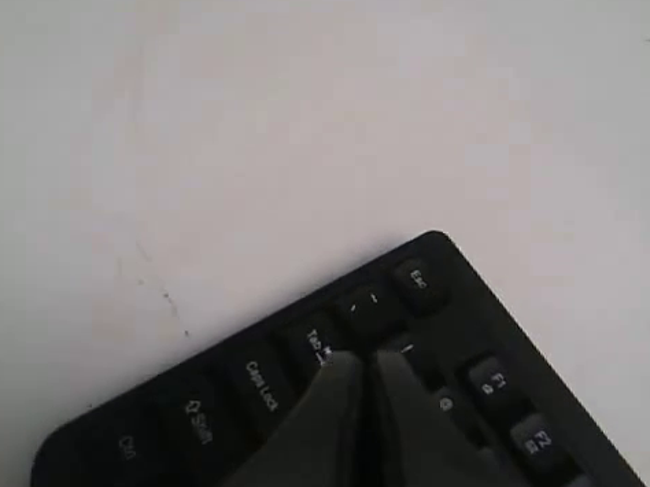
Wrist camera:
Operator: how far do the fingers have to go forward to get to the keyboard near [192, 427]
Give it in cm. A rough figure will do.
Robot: 5 centimetres.
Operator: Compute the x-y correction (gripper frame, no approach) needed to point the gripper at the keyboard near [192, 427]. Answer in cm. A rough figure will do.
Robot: Left 4 centimetres, then down 3 centimetres.
